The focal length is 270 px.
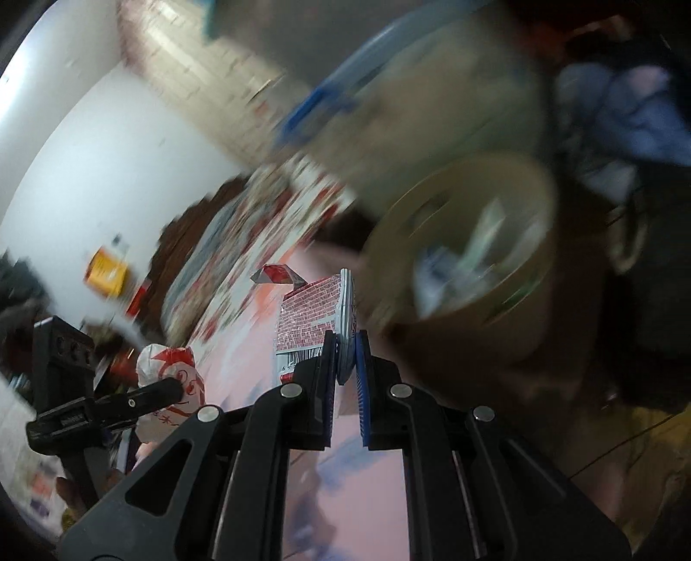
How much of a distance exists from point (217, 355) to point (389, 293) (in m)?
0.405

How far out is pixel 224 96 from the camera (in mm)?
1400

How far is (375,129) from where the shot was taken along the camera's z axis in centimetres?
32.6

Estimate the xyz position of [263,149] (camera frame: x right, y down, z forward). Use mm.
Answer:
(-625, -987, 1810)

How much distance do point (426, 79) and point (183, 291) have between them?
204.8cm

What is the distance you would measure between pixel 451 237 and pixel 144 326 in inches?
101.55

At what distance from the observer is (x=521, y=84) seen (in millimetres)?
234

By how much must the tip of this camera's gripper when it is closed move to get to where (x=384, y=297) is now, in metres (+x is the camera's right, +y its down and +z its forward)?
(0.040, -0.017, 0.143)

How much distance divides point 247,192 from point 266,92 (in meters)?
1.772

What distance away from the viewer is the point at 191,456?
0.152ft

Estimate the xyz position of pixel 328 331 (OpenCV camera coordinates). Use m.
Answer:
(-0.008, 0.025, 0.123)

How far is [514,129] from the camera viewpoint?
239 mm

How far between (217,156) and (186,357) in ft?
8.616

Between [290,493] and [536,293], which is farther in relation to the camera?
[536,293]

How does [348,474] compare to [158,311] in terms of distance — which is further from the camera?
[158,311]

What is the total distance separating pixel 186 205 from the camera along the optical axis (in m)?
2.101

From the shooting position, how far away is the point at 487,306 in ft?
0.579

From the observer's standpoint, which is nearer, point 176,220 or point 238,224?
point 238,224

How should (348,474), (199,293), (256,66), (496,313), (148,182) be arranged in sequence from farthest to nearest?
(148,182) > (199,293) > (256,66) > (496,313) > (348,474)

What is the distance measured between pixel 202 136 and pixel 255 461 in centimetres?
283.4

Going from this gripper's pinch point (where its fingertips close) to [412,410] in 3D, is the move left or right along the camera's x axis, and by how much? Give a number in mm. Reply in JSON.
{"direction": "right", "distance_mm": 18}

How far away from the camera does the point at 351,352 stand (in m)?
0.117

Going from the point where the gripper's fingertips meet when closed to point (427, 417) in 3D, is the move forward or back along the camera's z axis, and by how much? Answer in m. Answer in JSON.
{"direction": "back", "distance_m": 0.065}

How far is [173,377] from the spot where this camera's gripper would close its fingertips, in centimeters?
12.7

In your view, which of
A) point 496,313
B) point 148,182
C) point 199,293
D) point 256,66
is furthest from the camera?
point 148,182

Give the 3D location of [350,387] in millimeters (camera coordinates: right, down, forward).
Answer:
(4, 80, 184)

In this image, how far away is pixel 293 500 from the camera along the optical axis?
0.143m
